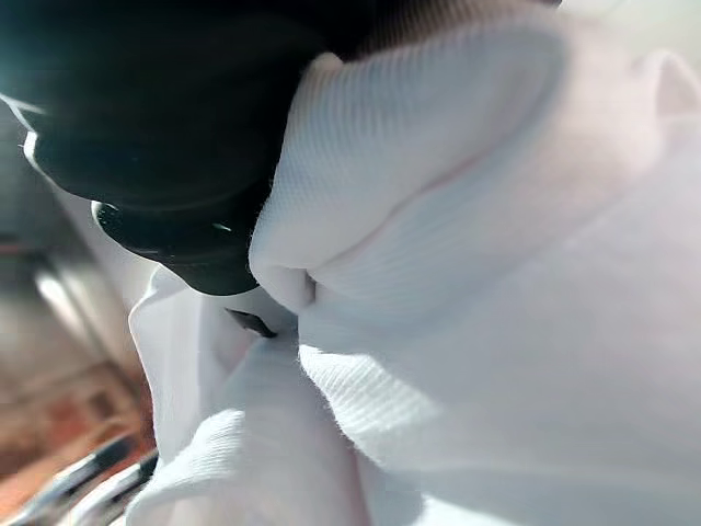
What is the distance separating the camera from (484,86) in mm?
51

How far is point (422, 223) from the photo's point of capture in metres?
0.06

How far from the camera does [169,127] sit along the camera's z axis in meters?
0.06

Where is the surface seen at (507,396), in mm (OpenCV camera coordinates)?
(30, 20, 60)

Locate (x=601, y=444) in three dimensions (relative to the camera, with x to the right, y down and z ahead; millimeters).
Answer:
(48, 30, 62)

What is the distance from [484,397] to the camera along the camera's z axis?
0.06 m

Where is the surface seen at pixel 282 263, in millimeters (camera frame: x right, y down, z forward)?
(-11, -3, 69)

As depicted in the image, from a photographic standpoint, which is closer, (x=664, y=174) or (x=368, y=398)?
(x=664, y=174)

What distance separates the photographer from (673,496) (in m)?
0.05

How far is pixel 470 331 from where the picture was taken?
0.06 m

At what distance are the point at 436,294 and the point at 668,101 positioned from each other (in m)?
0.06

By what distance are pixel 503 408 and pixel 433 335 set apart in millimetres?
17

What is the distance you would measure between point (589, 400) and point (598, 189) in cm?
3.7

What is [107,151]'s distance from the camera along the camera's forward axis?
6.7 centimetres

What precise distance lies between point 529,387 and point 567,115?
44 mm

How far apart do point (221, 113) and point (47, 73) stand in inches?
1.06

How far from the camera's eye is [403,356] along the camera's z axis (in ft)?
0.23

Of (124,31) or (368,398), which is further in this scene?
(368,398)

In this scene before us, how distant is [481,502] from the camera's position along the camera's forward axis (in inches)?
2.79
